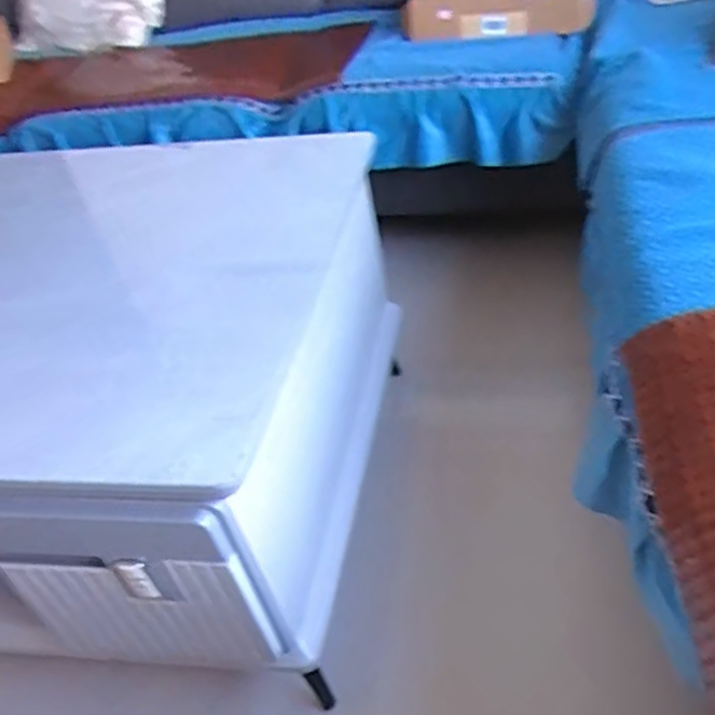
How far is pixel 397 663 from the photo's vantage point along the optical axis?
54.01 inches

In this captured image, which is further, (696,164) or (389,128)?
(389,128)

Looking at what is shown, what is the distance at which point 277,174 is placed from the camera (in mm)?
1047

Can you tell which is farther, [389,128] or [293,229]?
[389,128]

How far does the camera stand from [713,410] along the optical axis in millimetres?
625

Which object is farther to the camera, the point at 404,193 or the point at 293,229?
the point at 404,193

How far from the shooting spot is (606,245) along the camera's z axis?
95.8 centimetres

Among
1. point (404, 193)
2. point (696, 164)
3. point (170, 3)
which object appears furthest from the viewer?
point (170, 3)

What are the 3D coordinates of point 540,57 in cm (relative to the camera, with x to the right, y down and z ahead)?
(37.6, -61.2, 142.2)

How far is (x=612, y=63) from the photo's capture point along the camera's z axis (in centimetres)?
129.7

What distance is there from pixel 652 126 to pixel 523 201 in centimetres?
62.8

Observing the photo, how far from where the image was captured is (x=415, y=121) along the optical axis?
1.441 m

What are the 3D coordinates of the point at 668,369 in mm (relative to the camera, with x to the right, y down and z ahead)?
(307, 12, 674)

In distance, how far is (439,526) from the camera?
147.1cm

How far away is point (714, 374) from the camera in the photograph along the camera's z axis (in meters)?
0.646

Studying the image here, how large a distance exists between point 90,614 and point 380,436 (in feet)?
2.327

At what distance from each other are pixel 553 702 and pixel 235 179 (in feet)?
3.781

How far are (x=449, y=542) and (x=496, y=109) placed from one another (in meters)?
0.892

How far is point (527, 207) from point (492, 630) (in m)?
0.973

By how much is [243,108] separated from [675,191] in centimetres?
94.4

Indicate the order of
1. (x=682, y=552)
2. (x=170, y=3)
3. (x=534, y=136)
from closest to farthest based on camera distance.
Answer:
1. (x=682, y=552)
2. (x=534, y=136)
3. (x=170, y=3)

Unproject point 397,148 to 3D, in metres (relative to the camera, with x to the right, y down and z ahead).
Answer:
(0.086, -0.436, 1.477)

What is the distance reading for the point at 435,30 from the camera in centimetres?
154.8
